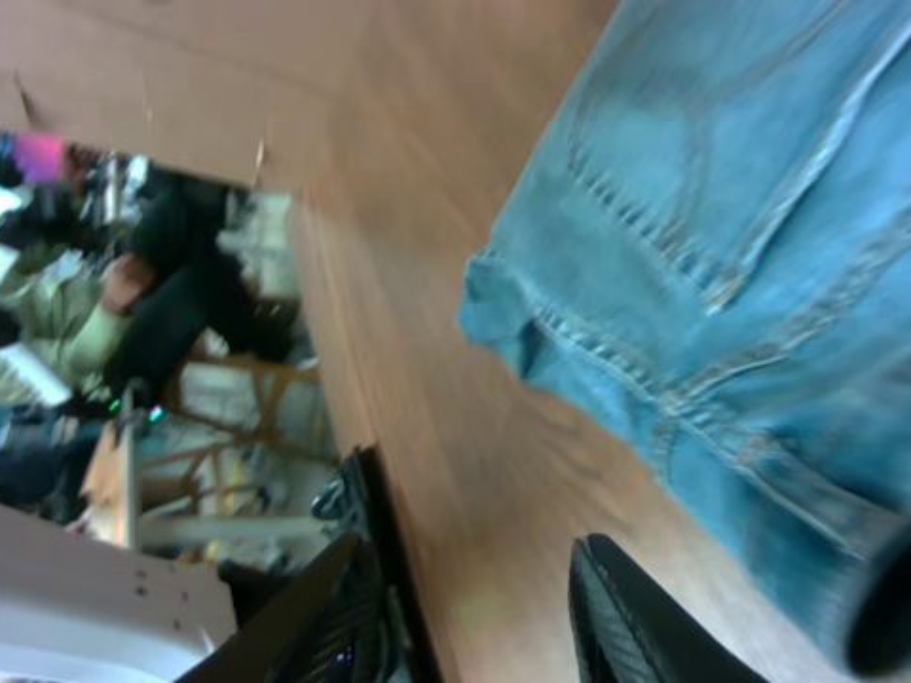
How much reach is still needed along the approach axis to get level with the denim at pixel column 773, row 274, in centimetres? Something like 13.8 centimetres.
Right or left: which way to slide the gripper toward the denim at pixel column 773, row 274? Right.
